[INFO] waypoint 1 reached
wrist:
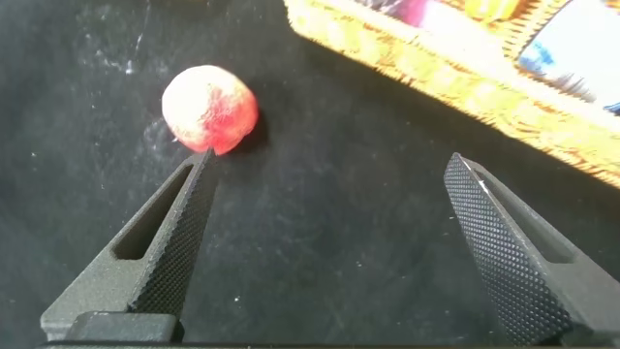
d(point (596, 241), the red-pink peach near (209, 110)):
275 mm.
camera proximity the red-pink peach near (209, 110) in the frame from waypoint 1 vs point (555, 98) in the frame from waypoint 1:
Point (555, 98) in the frame from waypoint 1.
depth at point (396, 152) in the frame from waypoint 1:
247 mm.
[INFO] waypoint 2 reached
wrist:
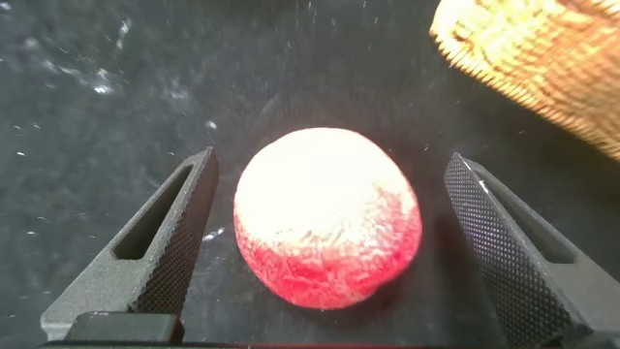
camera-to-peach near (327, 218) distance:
91 mm.
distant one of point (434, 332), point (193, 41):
Point (193, 41).
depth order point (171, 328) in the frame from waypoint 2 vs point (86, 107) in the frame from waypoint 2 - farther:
Point (86, 107) in the frame from waypoint 2.
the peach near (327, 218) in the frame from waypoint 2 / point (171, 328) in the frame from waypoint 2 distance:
48 mm.
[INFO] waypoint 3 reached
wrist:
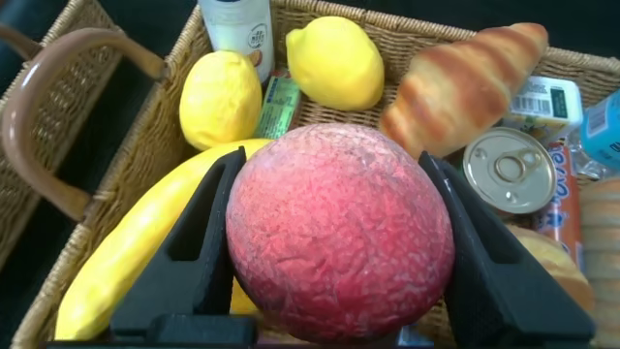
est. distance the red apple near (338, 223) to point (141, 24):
359 mm.
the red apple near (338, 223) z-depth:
78 mm.
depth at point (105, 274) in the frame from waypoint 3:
176 mm.
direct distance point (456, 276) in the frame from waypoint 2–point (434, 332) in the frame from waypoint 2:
28 mm.
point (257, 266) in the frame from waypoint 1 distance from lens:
261 mm.
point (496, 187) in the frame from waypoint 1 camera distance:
103 mm.
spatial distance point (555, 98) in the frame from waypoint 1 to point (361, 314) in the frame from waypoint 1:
184 mm.
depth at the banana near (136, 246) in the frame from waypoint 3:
183 mm.
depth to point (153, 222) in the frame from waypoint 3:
188 mm.
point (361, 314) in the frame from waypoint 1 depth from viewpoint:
234 mm.
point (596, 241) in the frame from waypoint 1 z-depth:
205 mm.
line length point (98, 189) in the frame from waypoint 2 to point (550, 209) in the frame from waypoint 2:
229 mm.
